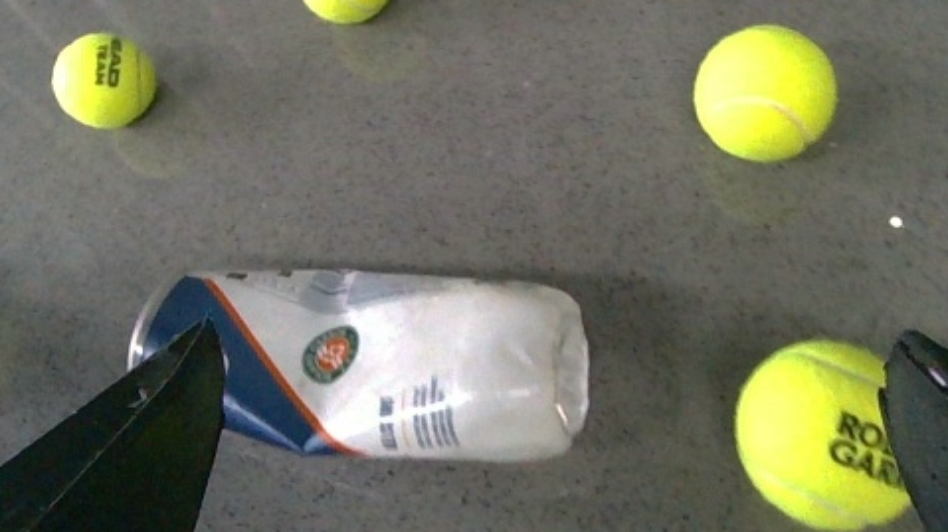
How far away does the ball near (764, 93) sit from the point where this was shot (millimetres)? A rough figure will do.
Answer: Around 371 mm.
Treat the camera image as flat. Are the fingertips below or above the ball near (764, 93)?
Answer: Below.
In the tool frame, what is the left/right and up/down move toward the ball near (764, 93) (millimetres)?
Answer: 126 mm to the right, 84 mm down.
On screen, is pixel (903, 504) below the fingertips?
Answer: Yes.
